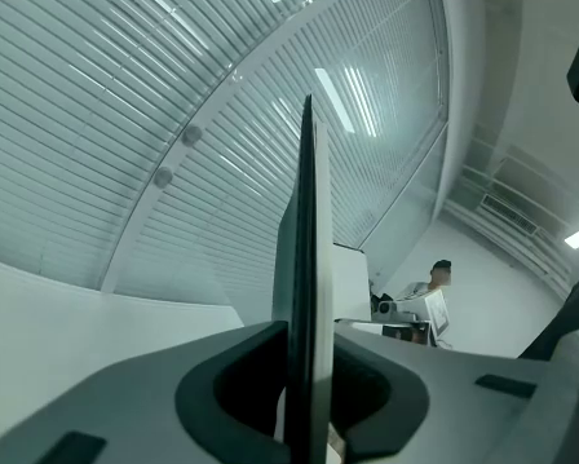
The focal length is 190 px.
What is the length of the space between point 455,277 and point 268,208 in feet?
11.679

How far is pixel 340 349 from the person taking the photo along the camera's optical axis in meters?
0.077

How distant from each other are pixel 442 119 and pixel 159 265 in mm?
1945

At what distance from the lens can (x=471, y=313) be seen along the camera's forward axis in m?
2.297

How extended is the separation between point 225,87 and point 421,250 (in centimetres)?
362.1

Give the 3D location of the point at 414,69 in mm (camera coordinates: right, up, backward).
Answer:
(603, 801, -680)

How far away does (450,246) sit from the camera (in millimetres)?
2824

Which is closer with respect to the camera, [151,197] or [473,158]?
[151,197]

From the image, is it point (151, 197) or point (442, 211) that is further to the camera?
point (442, 211)

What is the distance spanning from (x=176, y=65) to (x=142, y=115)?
11.3cm

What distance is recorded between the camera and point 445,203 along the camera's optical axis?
2825 mm

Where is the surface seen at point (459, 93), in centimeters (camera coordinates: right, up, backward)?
(134.6, 111.0, -103.9)

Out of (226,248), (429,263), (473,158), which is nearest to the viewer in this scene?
(226,248)

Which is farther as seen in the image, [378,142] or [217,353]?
[378,142]

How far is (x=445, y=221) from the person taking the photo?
9.844 feet

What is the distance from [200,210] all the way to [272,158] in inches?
9.33

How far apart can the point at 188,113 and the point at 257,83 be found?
173mm

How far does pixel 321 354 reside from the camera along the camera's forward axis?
74mm

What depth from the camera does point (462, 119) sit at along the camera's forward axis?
1.349 meters

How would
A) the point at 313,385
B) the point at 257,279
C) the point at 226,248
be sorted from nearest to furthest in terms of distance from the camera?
the point at 313,385 < the point at 226,248 < the point at 257,279

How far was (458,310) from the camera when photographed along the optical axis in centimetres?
239.4

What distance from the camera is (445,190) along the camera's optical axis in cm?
231.0

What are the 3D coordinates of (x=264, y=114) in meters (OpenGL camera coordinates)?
(-0.064, 0.292, -0.439)
